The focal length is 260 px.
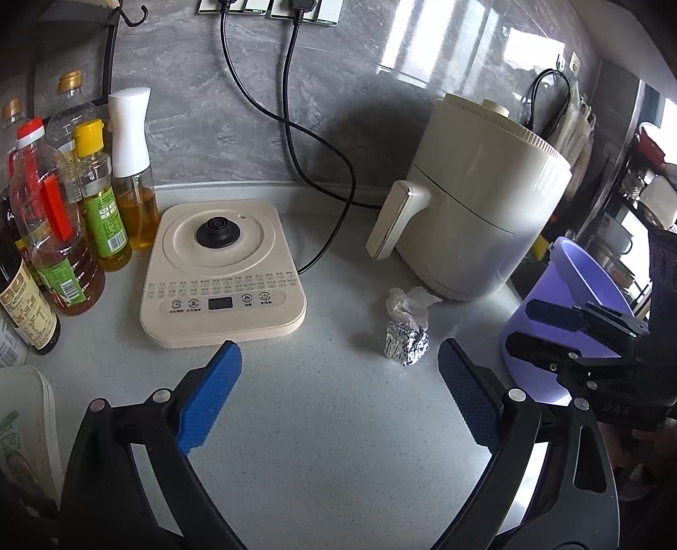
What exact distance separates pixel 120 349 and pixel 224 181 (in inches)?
10.65

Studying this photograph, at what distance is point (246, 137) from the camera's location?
0.312 m

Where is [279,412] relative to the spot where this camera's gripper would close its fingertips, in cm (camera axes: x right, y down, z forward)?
(-5.0, 8.6, 6.5)

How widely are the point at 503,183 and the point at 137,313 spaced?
16.54 inches

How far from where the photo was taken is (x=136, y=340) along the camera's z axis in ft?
0.643

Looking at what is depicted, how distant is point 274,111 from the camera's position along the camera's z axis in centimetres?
29.8

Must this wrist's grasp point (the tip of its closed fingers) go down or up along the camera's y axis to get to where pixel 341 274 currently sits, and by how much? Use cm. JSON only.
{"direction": "up", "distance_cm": 3.1}

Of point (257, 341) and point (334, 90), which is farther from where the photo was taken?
point (334, 90)

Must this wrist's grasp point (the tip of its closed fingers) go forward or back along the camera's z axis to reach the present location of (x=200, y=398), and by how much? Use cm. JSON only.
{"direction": "back", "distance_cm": 5.8}

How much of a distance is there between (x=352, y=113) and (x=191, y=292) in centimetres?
32.3

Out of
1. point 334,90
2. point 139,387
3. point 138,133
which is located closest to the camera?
point 139,387

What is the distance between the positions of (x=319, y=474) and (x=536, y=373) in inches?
10.54

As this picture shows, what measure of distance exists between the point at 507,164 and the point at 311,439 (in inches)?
12.84

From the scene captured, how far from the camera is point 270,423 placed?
0.610ft

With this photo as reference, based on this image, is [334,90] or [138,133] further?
[334,90]

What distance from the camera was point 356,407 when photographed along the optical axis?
215 millimetres

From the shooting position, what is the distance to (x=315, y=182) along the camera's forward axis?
1.323 ft

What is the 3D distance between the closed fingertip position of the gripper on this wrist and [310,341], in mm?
133

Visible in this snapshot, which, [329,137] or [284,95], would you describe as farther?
[329,137]

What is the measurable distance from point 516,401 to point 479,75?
0.520 m

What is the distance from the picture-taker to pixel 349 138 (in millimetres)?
365

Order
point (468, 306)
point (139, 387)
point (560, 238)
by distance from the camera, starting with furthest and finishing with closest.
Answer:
point (468, 306) → point (560, 238) → point (139, 387)

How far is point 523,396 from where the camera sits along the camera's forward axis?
63 millimetres

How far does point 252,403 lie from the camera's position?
19.5cm

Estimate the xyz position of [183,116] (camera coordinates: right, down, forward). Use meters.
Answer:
(-0.201, -0.203, 0.252)

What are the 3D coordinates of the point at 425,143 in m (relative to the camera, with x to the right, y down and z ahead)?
(0.121, -0.176, 0.313)

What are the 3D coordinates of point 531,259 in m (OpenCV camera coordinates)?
(0.522, -0.032, 0.560)
